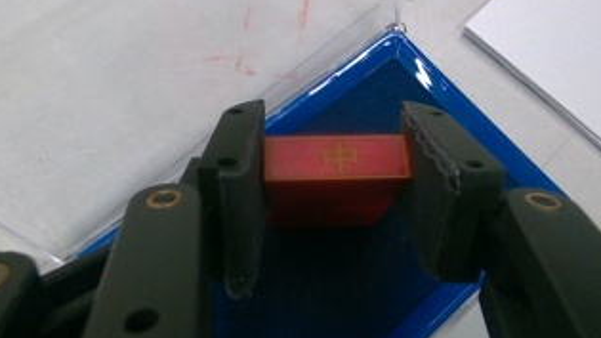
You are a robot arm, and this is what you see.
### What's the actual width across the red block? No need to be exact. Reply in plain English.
35 mm wide.

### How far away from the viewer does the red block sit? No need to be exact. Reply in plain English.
About 99 mm.

